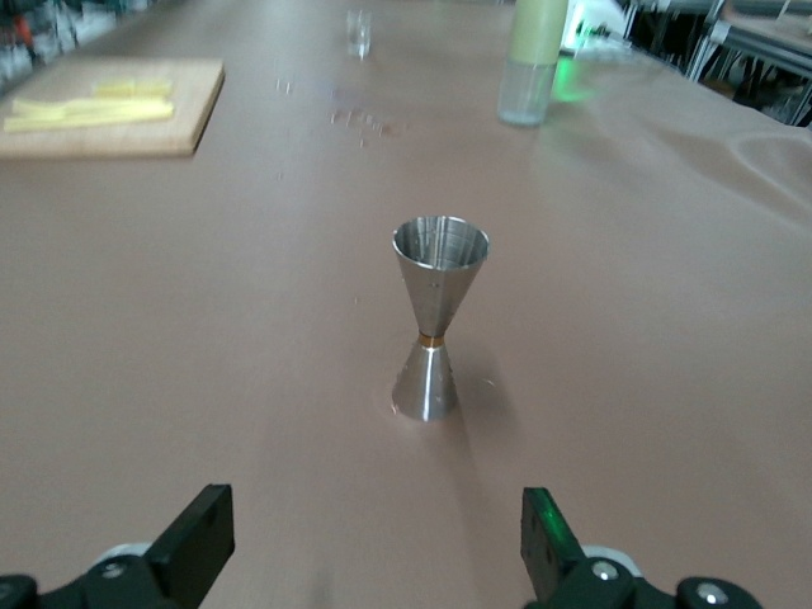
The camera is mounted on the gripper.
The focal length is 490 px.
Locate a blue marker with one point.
not in view

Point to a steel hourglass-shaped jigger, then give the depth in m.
(434, 319), 0.252 m

